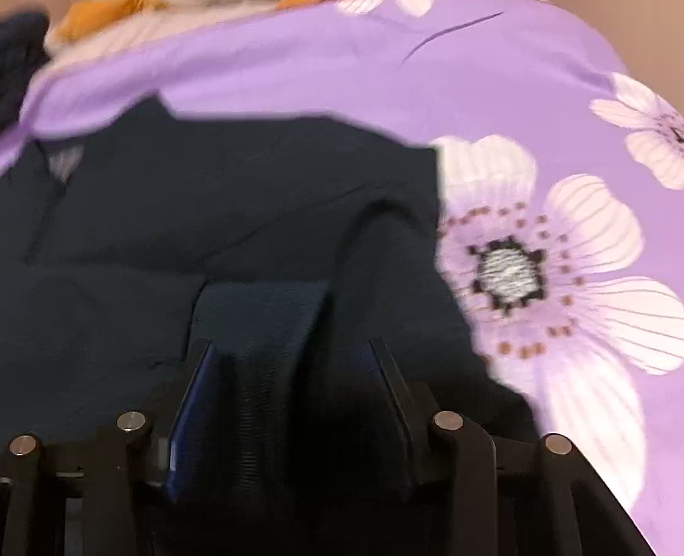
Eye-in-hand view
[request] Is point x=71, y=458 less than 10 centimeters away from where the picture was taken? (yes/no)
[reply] yes
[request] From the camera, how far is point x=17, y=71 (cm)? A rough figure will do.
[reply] roughly 31 centimeters
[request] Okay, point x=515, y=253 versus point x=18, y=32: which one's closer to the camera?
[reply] point x=515, y=253
